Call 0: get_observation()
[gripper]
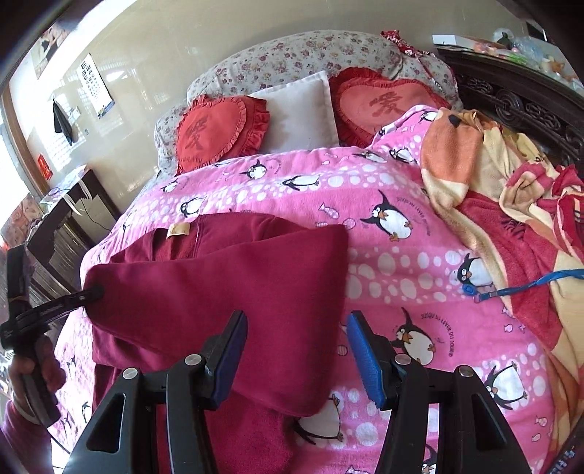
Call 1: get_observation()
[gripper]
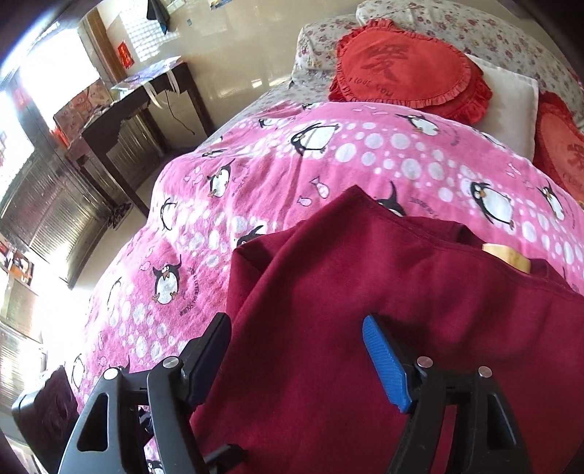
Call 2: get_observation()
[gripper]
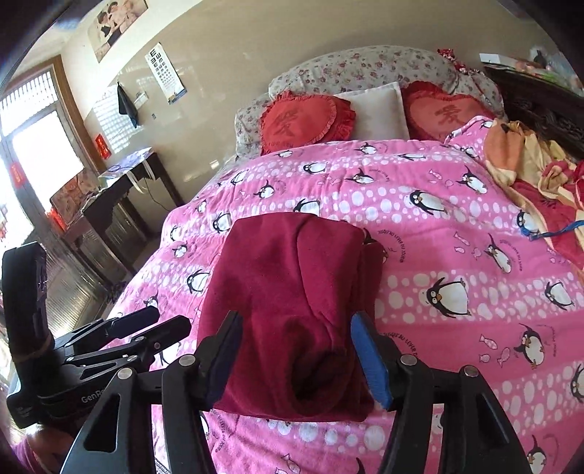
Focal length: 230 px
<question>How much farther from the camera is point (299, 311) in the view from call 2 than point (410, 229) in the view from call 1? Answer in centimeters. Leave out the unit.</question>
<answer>7.4</answer>
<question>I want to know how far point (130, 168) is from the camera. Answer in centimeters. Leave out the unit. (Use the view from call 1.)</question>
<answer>159.4</answer>
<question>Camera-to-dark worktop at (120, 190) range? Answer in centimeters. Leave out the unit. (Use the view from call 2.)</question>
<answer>121.1</answer>
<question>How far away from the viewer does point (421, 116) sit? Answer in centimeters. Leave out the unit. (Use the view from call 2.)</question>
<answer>62.6</answer>
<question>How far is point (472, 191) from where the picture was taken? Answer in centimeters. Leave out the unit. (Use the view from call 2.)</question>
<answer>25.2</answer>
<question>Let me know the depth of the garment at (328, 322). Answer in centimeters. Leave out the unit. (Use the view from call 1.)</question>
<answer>13.0</answer>
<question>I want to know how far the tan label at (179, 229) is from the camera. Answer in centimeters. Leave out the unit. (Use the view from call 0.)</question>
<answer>28.5</answer>
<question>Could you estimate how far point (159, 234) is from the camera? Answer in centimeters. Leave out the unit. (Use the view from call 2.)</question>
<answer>212.9</answer>
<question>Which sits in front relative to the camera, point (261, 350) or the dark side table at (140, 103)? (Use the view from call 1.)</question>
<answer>point (261, 350)</answer>
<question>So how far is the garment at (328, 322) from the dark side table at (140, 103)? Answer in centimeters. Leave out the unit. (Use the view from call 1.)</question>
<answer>149.5</answer>
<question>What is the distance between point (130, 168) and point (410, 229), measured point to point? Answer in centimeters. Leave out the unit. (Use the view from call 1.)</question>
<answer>233.1</answer>
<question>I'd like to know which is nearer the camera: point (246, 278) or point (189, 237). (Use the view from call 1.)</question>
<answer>point (246, 278)</answer>
